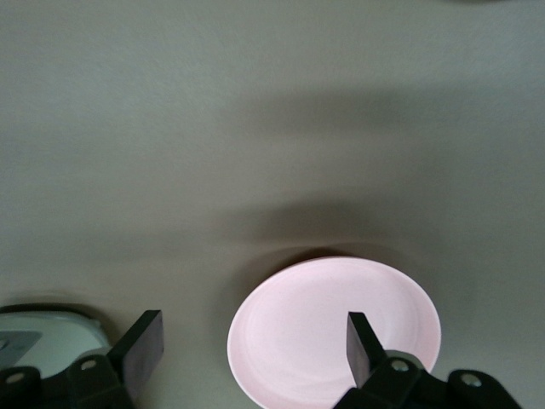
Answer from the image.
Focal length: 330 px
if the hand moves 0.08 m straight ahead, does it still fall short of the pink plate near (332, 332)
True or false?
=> True
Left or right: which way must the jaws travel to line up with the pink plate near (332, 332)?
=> Right
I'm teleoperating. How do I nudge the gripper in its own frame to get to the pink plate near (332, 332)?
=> Right: 0.067 m, down: 0.076 m, forward: 0.158 m
